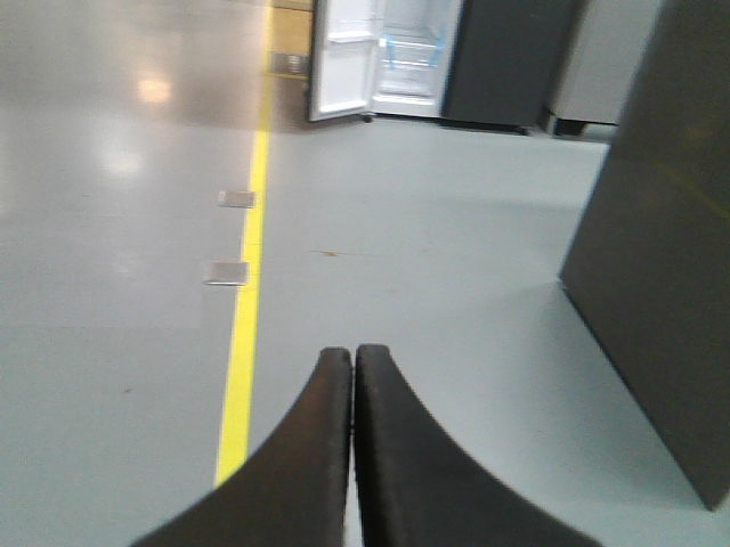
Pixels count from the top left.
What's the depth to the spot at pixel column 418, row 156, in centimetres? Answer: 249.3
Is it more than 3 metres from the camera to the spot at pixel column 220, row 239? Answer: no
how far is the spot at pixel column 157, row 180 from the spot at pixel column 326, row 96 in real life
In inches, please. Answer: 34.7
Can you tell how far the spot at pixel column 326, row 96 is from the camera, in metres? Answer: 2.531
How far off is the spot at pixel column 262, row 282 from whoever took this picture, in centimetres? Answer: 161.4
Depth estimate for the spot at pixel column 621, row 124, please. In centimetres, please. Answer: 150.4
